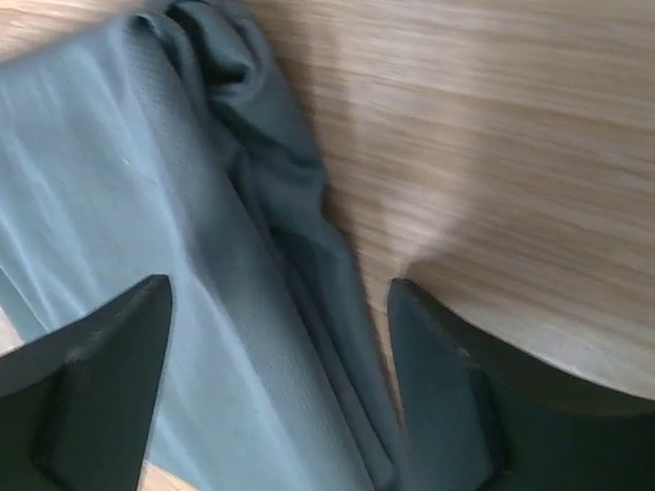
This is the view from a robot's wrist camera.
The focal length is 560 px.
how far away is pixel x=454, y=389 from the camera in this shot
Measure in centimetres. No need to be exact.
I'd say 9 centimetres.
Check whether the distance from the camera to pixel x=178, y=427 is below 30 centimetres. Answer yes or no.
Yes.
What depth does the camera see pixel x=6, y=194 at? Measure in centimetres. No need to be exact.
It's 21 centimetres away.
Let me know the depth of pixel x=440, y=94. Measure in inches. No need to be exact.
5 inches or so.
